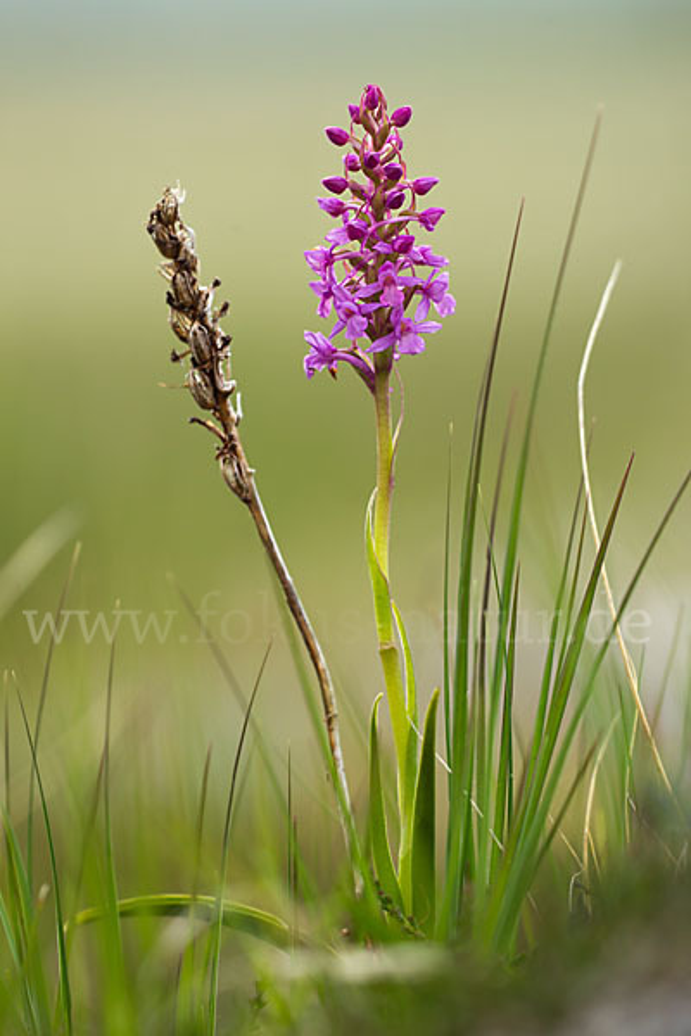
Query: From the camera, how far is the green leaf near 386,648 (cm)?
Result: 43.3 cm
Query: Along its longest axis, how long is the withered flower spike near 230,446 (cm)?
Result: 18.0 cm
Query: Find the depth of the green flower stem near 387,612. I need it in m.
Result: 0.435 m
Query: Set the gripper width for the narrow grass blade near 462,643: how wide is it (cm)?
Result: 0.3 cm
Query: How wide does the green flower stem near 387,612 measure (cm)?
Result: 0.4 cm
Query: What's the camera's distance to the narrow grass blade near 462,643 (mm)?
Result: 386 mm
